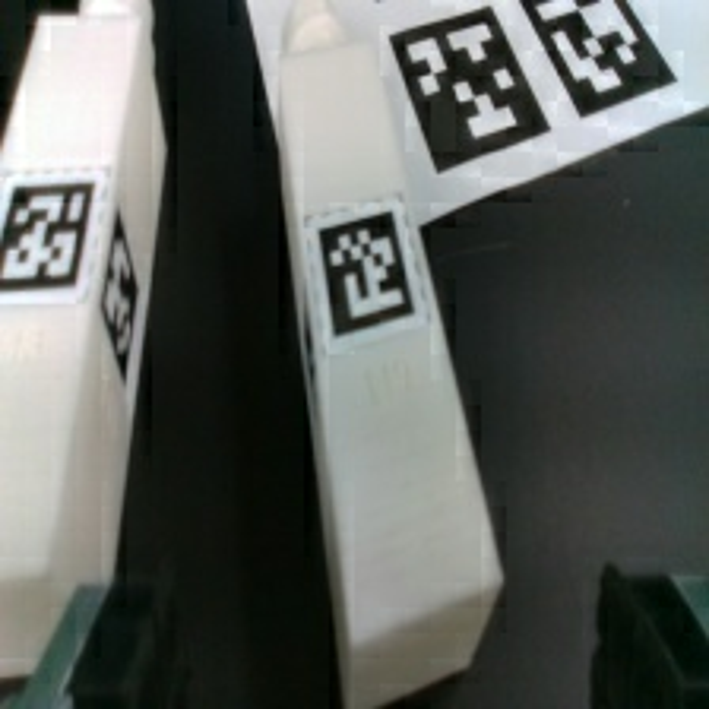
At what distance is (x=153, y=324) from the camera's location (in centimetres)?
15.0

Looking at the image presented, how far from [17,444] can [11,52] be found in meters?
0.135

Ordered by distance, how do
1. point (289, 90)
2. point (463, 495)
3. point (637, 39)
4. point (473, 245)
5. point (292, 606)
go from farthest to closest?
point (637, 39), point (473, 245), point (289, 90), point (292, 606), point (463, 495)

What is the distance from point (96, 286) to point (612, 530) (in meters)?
0.135

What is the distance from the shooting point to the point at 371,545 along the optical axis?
9.8 cm

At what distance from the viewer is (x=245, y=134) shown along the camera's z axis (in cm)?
18.1

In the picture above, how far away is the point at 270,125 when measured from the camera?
0.183 metres

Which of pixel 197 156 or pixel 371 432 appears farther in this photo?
pixel 197 156

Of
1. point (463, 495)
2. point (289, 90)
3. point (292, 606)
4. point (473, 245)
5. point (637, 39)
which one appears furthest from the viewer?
point (637, 39)

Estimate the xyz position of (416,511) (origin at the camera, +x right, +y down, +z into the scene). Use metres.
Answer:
(0.011, 0.018, 0.100)

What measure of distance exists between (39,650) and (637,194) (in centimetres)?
19.5

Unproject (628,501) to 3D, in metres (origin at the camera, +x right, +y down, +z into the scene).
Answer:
(0.073, 0.023, 0.137)

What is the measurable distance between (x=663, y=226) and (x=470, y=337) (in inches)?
3.03

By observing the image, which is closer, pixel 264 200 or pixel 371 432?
pixel 371 432

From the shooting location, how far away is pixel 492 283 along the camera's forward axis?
0.161 metres

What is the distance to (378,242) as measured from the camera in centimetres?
12.6

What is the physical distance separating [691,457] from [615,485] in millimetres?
25

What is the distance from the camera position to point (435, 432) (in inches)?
4.20

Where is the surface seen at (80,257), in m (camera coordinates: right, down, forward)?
(-0.066, -0.012, 0.120)

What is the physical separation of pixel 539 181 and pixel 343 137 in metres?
0.079

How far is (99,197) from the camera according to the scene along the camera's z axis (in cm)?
12.6

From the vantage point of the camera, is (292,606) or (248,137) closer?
(292,606)

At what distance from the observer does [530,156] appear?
0.600 feet
